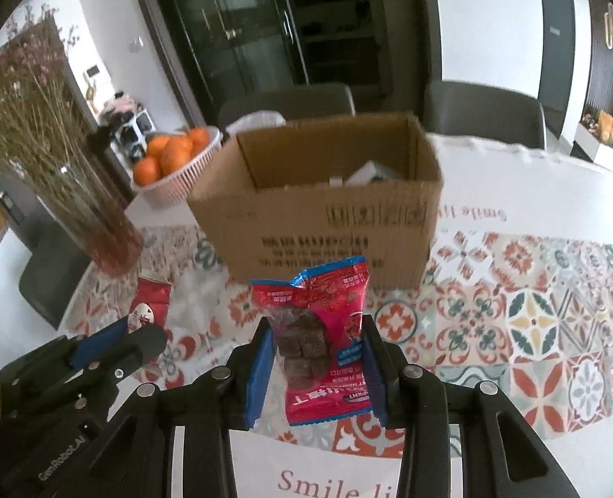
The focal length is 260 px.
Checking: how far is the open-topped brown cardboard box seen at (x=324, y=223) from my camera right now? Measure in mm. Tell me briefly.

It's 223 millimeters away.

Which of the two, the point at (x=272, y=95) or the brighter pink-red candy pouch seen at (x=326, y=341), is further from the camera? Tell me briefly.

Farther: the point at (x=272, y=95)

Give me the depth of the point at (x=453, y=196). Measure in mm. Tell me briefly.

Depth: 372 millimeters.

Would you say the point at (x=477, y=188) or the point at (x=294, y=253) is farther from the camera? Tell me briefly.

The point at (x=477, y=188), by depth.

Does the point at (x=447, y=180) lie beyond 200 millimeters of the camera?

Yep.

How far does the point at (x=465, y=288) lie from the point of view of this shot? Measure in mm. Tell me briefly.

Roughly 271 millimeters.

